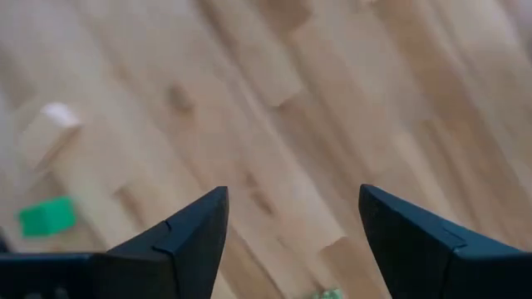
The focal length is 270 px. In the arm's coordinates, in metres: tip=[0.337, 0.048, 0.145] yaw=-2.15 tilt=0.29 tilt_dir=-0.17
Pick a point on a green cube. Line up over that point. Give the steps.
Green cube: at (46, 218)
Spot straight below the gripper: (301, 153)
Offset right in the picture: about -0.244 m
Offset up in the picture: about -0.062 m
Picture right, in the arm's axes = (cos(yaw), sin(yaw)) = (cos(-2.15), sin(-2.15)) = (-0.547, -0.837)
Picture up, in the arm's axes = (-sin(yaw), cos(yaw)) = (0.837, -0.547)
Move = offset right * picture right + offset up * picture up = -0.244 * (-0.547, -0.837) + (-0.062) * (0.837, -0.547) = (0.082, 0.238) m
Goal = tip + move = (0.337, 0.048) + (0.082, 0.238) = (0.419, 0.286) m
Distance to move = sqrt(0.082^2 + 0.238^2) = 0.252 m
Lined up before moving (within 0.02 m)? 0.252 >= 0.02, so no
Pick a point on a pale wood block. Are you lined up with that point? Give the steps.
Pale wood block: at (54, 125)
Spot straight below the gripper: (301, 153)
Offset right in the picture: about -0.241 m
Offset up in the picture: about 0.027 m
Picture right, in the arm's axes = (cos(yaw), sin(yaw)) = (cos(-2.15), sin(-2.15)) = (-0.547, -0.837)
Picture up, in the arm's axes = (-sin(yaw), cos(yaw)) = (0.837, -0.547)
Move = offset right * picture right + offset up * picture up = -0.241 * (-0.547, -0.837) + 0.027 * (0.837, -0.547) = (0.154, 0.187) m
Goal = tip + move = (0.337, 0.048) + (0.154, 0.187) = (0.491, 0.235) m
Distance to move = sqrt(0.154^2 + 0.187^2) = 0.242 m
Lined up (within 0.02 m)? 0.242 >= 0.02, so no
